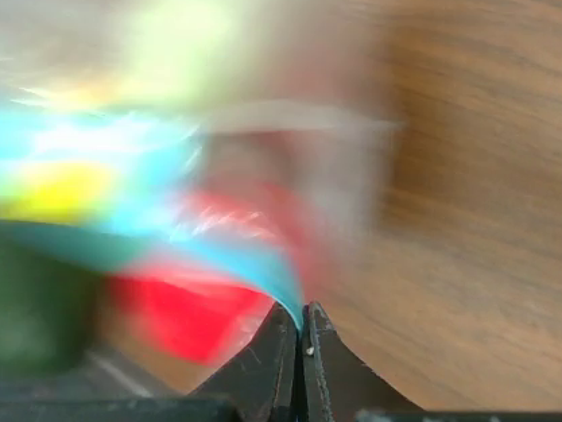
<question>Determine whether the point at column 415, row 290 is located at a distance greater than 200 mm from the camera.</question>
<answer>Yes.</answer>
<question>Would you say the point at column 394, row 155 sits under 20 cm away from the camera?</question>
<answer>No.</answer>
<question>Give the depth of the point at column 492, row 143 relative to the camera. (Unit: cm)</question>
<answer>Looks like 31.4 cm.</answer>
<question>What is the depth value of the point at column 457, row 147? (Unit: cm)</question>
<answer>I'd estimate 32.5 cm.</answer>
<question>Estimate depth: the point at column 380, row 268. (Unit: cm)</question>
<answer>It's 35.7 cm away.</answer>
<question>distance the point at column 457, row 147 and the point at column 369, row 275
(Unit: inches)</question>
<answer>Around 4.0 in.</answer>
